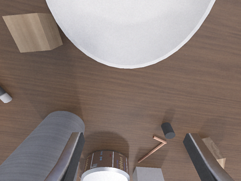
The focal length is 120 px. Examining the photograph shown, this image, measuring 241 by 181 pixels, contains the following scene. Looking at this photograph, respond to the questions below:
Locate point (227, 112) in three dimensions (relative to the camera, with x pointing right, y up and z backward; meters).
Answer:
(0.154, -0.031, -0.170)

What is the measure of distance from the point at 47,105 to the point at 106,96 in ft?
0.27

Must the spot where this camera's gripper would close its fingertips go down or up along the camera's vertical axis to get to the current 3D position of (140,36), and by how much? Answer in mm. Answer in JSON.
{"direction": "up", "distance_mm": 90}

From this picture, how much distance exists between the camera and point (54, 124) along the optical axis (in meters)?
0.14

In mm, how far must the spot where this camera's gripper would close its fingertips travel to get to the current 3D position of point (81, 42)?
91

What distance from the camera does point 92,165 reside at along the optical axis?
0.19 metres

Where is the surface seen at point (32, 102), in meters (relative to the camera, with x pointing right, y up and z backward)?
(-0.117, -0.016, -0.155)

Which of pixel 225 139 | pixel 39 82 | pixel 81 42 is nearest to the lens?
pixel 81 42

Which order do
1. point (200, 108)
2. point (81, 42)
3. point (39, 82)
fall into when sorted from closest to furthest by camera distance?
point (81, 42) → point (39, 82) → point (200, 108)

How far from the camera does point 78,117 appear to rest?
0.17 m

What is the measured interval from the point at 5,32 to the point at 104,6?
0.322ft

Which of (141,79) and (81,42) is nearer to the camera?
(81,42)

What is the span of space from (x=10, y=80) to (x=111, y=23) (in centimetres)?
13.5

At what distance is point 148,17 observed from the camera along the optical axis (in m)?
0.10

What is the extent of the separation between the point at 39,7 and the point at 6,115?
156 millimetres

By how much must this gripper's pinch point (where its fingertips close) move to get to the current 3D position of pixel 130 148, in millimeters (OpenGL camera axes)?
(6, -64, -111)

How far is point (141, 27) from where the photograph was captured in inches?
4.25

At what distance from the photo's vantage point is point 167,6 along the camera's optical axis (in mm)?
99

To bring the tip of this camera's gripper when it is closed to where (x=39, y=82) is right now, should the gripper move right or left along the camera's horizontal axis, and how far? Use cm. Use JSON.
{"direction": "left", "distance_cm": 10.8}

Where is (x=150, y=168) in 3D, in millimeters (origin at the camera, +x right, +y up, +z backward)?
(63, -164, -248)

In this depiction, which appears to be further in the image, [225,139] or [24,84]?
[225,139]

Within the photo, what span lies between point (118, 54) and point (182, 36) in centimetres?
5.5

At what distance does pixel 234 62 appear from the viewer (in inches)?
5.15

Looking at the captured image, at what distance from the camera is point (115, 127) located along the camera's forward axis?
0.602 feet

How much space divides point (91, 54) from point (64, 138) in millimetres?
96

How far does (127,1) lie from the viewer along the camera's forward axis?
0.10 meters
